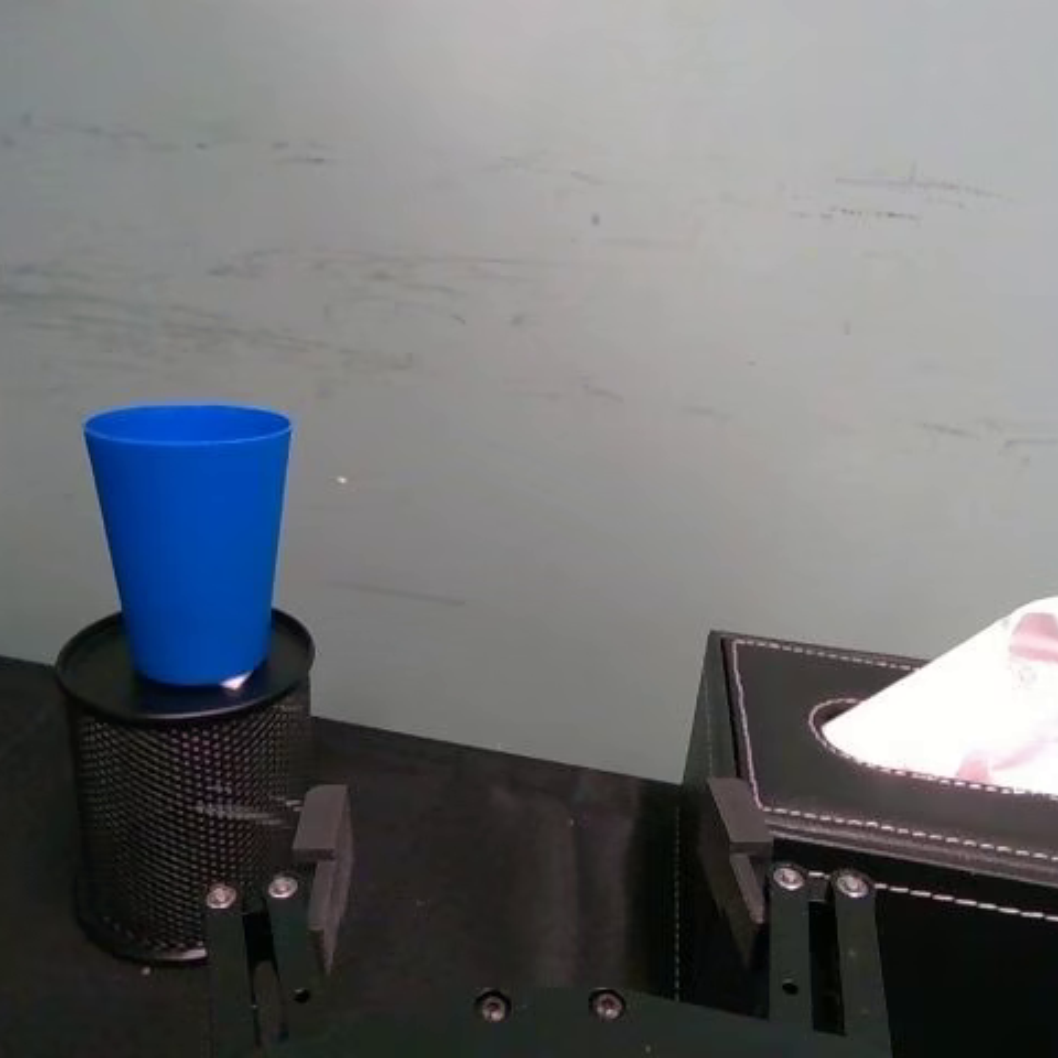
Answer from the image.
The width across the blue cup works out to 0.050 m.
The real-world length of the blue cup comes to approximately 0.094 m.
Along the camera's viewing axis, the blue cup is 0.247 m out.
